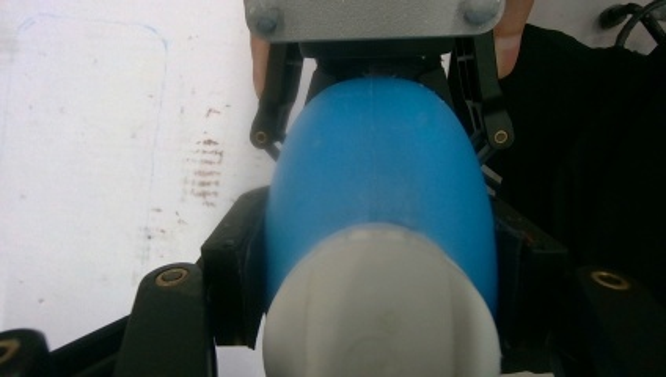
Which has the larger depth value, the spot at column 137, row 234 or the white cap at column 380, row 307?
the spot at column 137, row 234
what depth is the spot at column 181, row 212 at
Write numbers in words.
fifteen inches
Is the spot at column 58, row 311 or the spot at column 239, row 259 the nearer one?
the spot at column 239, row 259
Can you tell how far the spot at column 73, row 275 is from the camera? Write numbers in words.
fifteen inches
